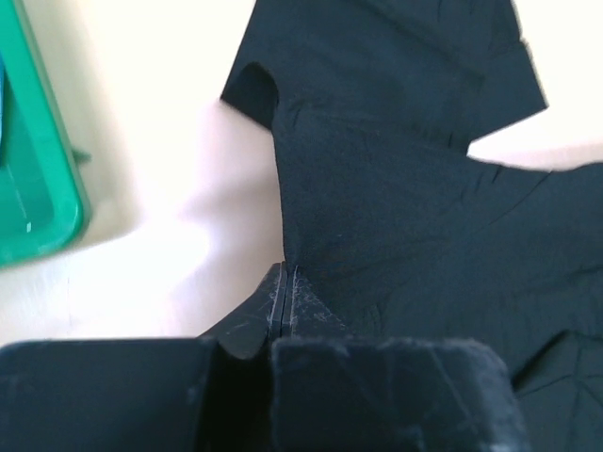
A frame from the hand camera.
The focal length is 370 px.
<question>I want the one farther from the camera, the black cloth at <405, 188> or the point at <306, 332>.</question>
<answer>black cloth at <405, 188></answer>
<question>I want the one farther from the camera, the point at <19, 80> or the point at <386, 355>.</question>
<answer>point at <19, 80></answer>
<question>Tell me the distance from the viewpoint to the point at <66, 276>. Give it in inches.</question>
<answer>8.5</answer>
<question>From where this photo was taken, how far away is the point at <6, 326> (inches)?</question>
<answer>8.3</answer>
